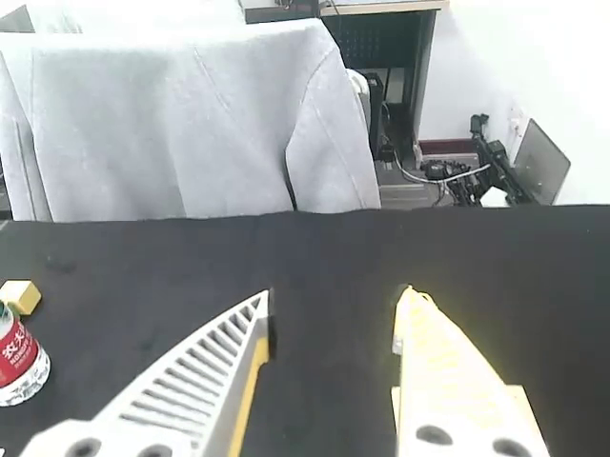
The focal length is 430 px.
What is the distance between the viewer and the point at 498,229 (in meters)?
0.580

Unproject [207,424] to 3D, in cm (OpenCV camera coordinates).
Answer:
(-1.6, 3.6, 7.7)

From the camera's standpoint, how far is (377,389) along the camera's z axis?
421 millimetres

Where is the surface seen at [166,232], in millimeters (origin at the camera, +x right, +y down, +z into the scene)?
(-178, 13, 598)

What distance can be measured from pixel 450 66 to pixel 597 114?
22.40 inches

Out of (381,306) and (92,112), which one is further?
(92,112)

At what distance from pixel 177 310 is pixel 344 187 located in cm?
27.7

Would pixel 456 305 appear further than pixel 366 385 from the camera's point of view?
Yes

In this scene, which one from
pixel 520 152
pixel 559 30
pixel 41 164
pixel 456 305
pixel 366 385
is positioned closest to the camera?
pixel 366 385

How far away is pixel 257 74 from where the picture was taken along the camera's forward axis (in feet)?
1.705

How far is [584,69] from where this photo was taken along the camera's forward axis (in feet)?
2.940

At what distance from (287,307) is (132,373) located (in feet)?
0.574

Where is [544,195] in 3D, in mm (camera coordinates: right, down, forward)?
(616, -68, 1077)

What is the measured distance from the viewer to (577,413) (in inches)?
15.53

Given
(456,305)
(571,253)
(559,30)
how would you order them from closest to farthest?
(456,305)
(571,253)
(559,30)

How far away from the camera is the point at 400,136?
1.638m

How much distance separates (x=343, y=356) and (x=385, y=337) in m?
0.051

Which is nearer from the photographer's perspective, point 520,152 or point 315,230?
point 315,230

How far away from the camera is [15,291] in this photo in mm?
467

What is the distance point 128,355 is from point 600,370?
1.562 ft

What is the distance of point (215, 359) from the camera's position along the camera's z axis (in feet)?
0.305

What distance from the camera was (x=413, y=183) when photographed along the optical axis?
1.442 meters

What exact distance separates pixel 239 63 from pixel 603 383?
19.91 inches
